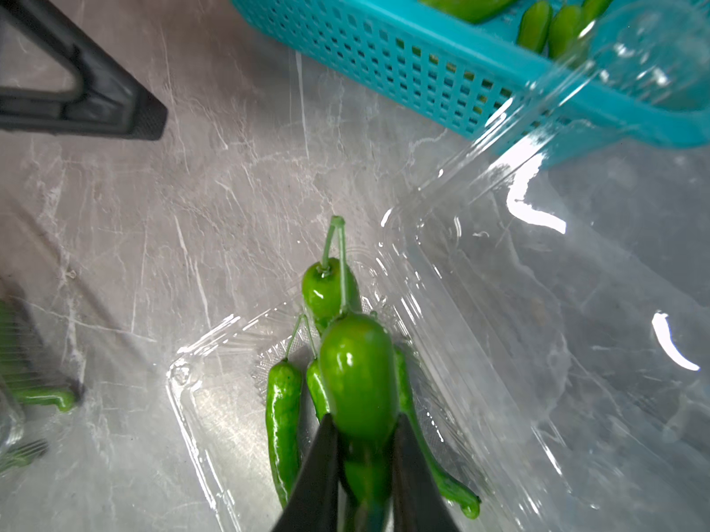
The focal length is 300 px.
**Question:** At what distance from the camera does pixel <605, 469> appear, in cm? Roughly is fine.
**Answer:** About 18 centimeters.

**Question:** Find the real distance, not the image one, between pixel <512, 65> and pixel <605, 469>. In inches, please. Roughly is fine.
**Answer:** About 9 inches.

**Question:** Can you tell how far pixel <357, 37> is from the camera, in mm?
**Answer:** About 190 millimeters.

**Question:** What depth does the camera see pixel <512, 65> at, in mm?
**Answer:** About 131 millimeters.

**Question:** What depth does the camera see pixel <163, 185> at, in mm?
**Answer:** About 250 millimeters.

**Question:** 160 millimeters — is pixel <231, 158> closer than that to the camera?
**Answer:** No.

